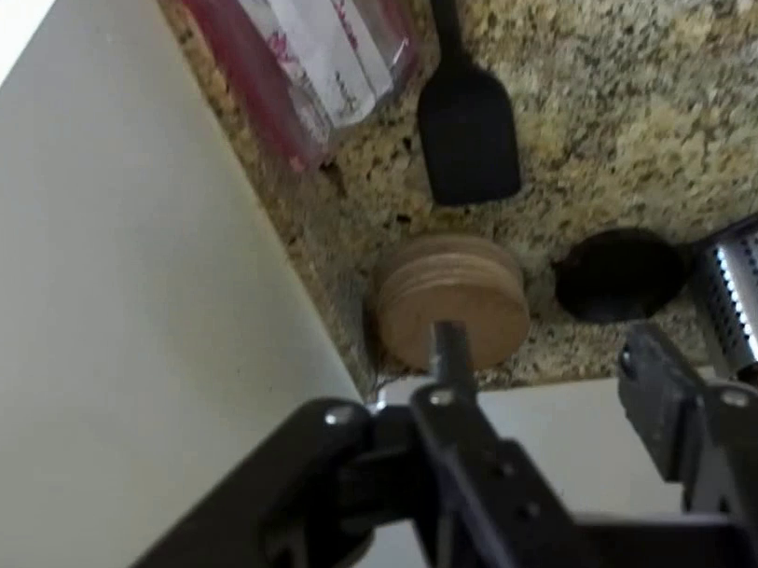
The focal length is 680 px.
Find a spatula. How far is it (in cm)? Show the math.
Pixel: (468, 127)
Opposite edges: (420, 93), (501, 82)
Span in pixels = √((501 - 420)² + (93 - 82)²) = 82 px
Real span ≈ 7.8 cm
Distance = focal length · real span / span in pixels = 680 · 7.8 / 82 = 64.7 cm
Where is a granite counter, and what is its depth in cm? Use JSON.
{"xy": [692, 96], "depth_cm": 67.1}
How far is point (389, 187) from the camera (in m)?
0.756
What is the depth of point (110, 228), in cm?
40.3
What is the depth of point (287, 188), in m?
0.653
